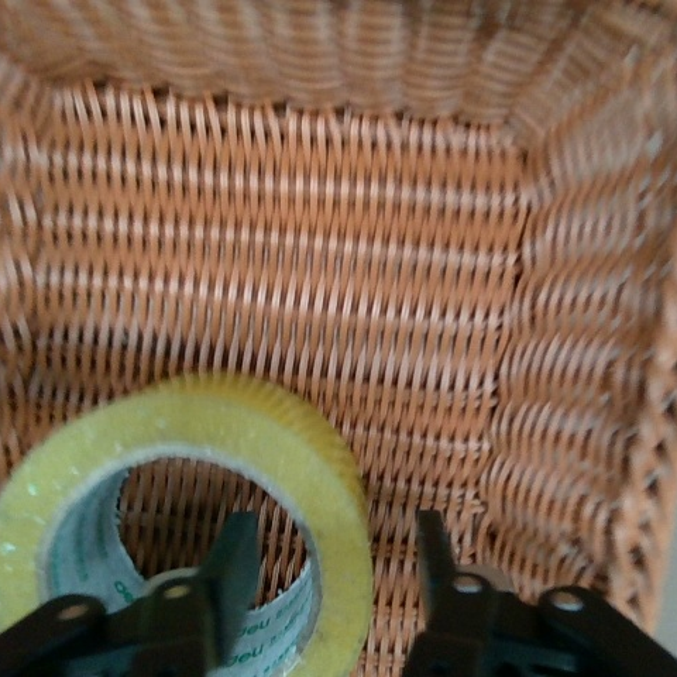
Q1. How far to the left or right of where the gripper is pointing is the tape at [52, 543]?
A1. Left by 84 millimetres

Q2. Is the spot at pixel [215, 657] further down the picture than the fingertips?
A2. Yes

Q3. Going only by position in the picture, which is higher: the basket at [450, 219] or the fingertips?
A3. The basket at [450, 219]

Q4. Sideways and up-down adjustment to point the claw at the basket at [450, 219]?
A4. Right by 40 millimetres, up by 99 millimetres

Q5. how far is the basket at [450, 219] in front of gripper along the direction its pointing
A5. 45 millimetres

